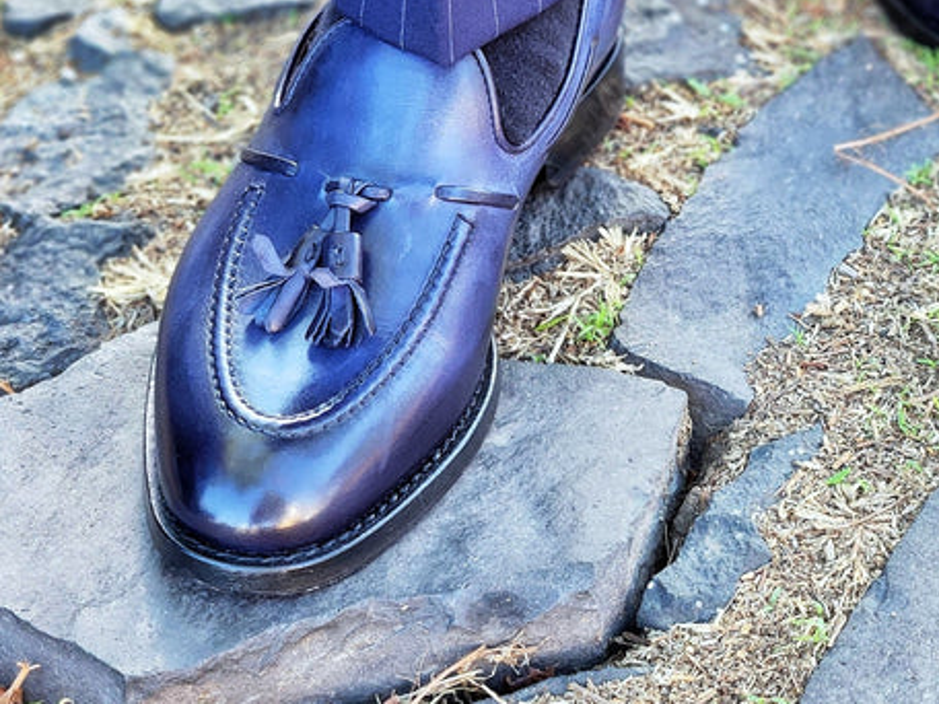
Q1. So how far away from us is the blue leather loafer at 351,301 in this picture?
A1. ~686 millimeters

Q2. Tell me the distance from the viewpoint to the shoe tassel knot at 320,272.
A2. ~687 millimeters

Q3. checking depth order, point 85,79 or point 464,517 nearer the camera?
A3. point 464,517

